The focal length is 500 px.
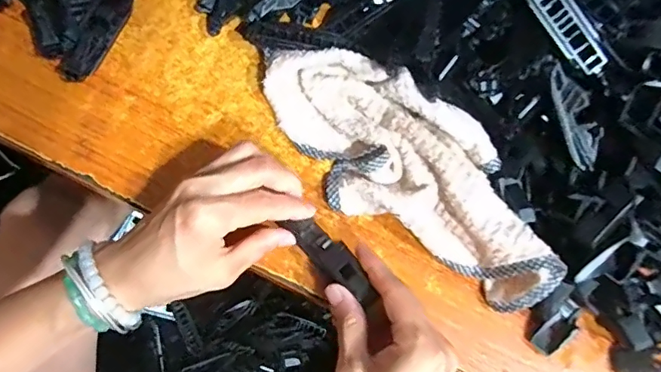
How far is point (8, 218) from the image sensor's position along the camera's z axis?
43.7cm

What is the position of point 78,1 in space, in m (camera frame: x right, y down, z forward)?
(-0.174, -0.127, 0.328)

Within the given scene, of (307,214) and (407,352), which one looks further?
(307,214)

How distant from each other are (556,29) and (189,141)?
24.7 centimetres

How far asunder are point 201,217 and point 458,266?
6.97 inches

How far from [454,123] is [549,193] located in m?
0.08

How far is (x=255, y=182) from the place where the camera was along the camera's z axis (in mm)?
290

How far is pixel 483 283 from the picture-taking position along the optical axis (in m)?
0.34

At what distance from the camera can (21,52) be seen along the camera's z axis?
332 millimetres

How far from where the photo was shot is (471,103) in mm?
354

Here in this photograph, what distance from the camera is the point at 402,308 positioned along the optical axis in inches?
10.89

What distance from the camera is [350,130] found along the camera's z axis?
35.0 cm

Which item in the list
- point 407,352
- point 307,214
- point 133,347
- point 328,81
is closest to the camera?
point 407,352

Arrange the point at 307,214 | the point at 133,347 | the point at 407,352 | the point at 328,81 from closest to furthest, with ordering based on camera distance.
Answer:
the point at 407,352 < the point at 307,214 < the point at 328,81 < the point at 133,347

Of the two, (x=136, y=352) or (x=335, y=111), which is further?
(x=136, y=352)

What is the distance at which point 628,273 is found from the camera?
33.5cm

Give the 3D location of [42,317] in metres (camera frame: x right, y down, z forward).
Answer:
(-0.168, 0.077, 0.271)

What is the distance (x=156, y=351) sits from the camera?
1.921 feet

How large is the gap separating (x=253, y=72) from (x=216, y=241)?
0.14m

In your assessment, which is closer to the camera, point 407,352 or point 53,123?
point 407,352

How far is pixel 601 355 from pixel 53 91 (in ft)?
1.35

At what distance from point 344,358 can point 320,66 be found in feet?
0.64

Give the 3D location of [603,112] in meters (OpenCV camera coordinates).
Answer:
(0.173, -0.047, 0.347)
